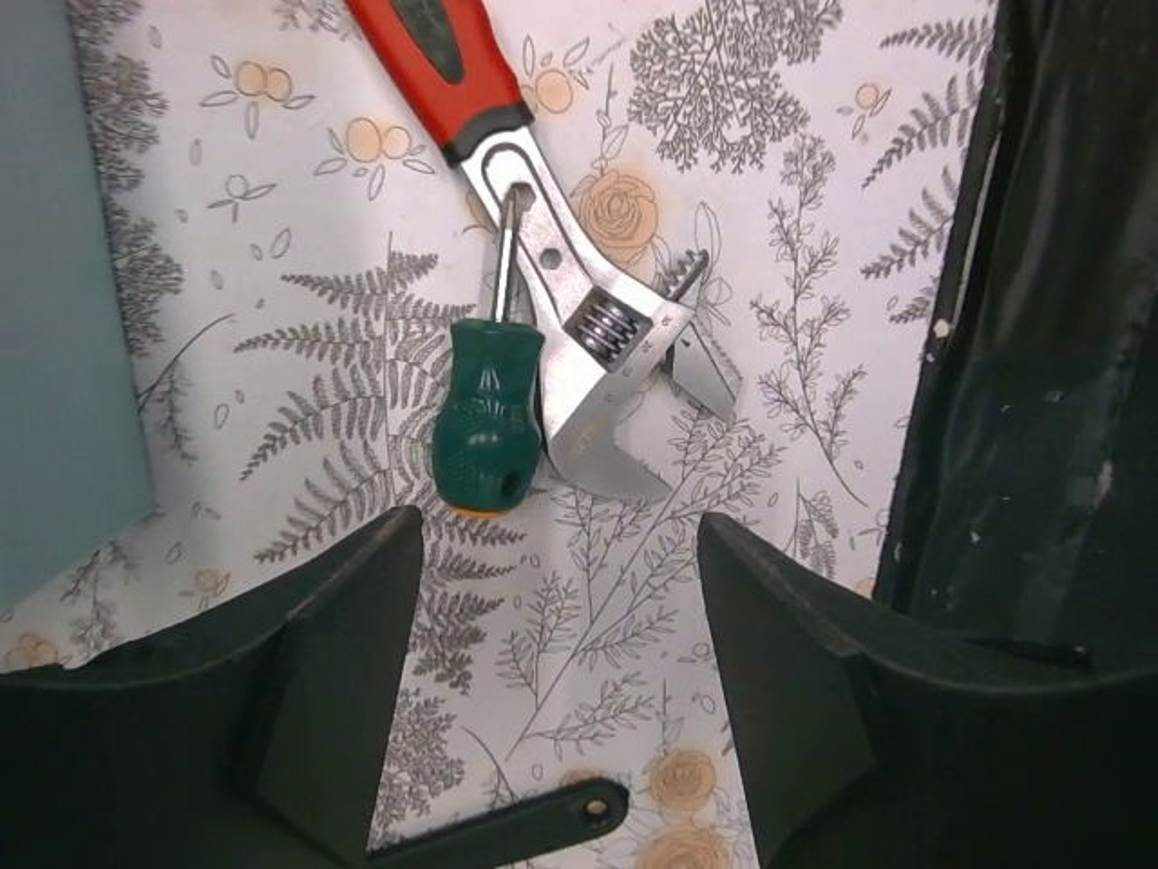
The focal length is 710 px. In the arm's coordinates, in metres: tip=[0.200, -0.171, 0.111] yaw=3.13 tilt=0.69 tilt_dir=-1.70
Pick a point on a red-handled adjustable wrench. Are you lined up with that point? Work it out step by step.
Red-handled adjustable wrench: at (576, 315)
Going straight down, the gripper lands at: (539, 455)
Gap right in the picture ≈ 0.013 m
Gap up in the picture ≈ 0.042 m
Picture right, in the arm's axes = (cos(yaw), sin(yaw)) = (cos(3.13), sin(3.13)) = (-1.000, 0.012)
Picture up, in the arm's axes = (-sin(yaw), cos(yaw)) = (-0.012, -1.000)
Move = gap right × picture right + gap up × picture up = 0.013 × (-1.000, 0.012) + 0.042 × (-0.012, -1.000) = (-0.014, -0.042) m
Target = tip + move = (0.200, -0.171) + (-0.014, -0.042) = (0.186, -0.213) m
Distance to move = √((-0.014)² + (-0.042)²) = 0.044 m
Lined up (within 0.02 m)? 0.044 ≥ 0.02, so no
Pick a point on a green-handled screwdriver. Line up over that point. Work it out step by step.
Green-handled screwdriver: at (487, 426)
Going straight down, the gripper lands at: (539, 455)
Gap right in the picture ≈ -0.015 m
Gap up in the picture ≈ 0.010 m
Picture right, in the arm's axes = (cos(yaw), sin(yaw)) = (cos(3.13), sin(3.13)) = (-1.000, 0.012)
Picture up, in the arm's axes = (-sin(yaw), cos(yaw)) = (-0.012, -1.000)
Move = gap right × picture right + gap up × picture up = -0.015 × (-1.000, 0.012) + 0.010 × (-0.012, -1.000) = (0.015, -0.010) m
Target = tip + move = (0.200, -0.171) + (0.015, -0.010) = (0.215, -0.181) m
Distance to move = √(0.015² + (-0.010)²) = 0.018 m
Lined up before the move (within 0.02 m)? 0.018 < 0.02, so yes
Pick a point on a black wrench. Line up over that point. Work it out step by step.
Black wrench: at (509, 830)
Going straight down, the gripper lands at: (539, 455)
Gap right in the picture ≈ -0.010 m
Gap up in the picture ≈ -0.152 m
Picture right, in the arm's axes = (cos(yaw), sin(yaw)) = (cos(3.13), sin(3.13)) = (-1.000, 0.012)
Picture up, in the arm's axes = (-sin(yaw), cos(yaw)) = (-0.012, -1.000)
Move = gap right × picture right + gap up × picture up = -0.010 × (-1.000, 0.012) + (-0.152) × (-0.012, -1.000) = (0.012, 0.152) m
Target = tip + move = (0.200, -0.171) + (0.012, 0.152) = (0.212, -0.019) m
Distance to move = √(0.012² + 0.152²) = 0.152 m
Lined up before the move (within 0.02 m)? 0.152 ≥ 0.02, so no
